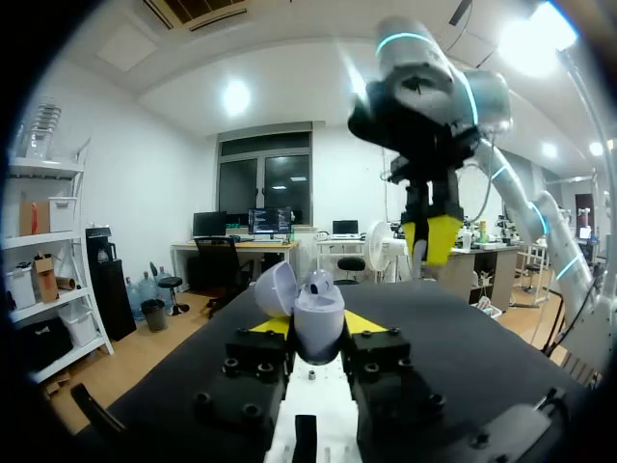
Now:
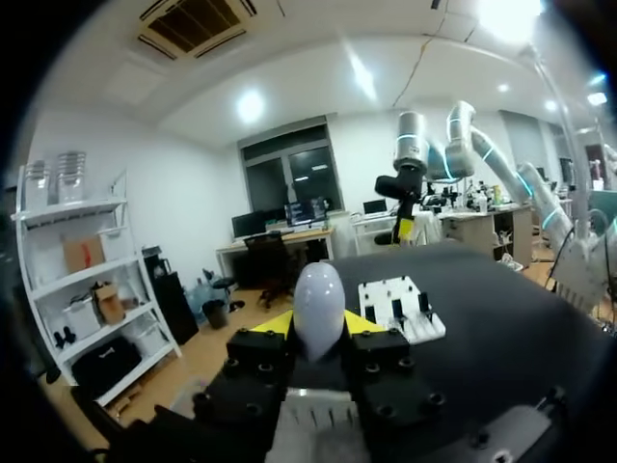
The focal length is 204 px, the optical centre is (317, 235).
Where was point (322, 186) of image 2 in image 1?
[297, 198]
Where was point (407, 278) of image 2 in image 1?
hidden
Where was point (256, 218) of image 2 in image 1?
[219, 218]
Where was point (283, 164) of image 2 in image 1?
[258, 166]
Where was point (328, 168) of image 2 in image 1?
[306, 180]
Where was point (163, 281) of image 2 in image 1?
[106, 267]
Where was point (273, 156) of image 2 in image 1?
[250, 156]
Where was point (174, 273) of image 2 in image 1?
[119, 261]
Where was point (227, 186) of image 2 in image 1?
[196, 179]
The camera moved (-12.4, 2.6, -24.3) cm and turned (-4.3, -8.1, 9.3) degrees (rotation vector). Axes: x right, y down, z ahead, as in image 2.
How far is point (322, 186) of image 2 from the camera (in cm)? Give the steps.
In image 1: (297, 198)
Lens distortion: small
Without the rotation = (297, 198) rotated by (4.3, 8.1, -9.3) degrees = (319, 184)
Shift in x = 319 − 322 = -3 px, too small to triangulate
Depth ≈ 328.9 cm
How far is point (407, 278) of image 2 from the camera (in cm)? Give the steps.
In image 1: hidden, so can't triangulate
Depth ≈ 56.6 cm
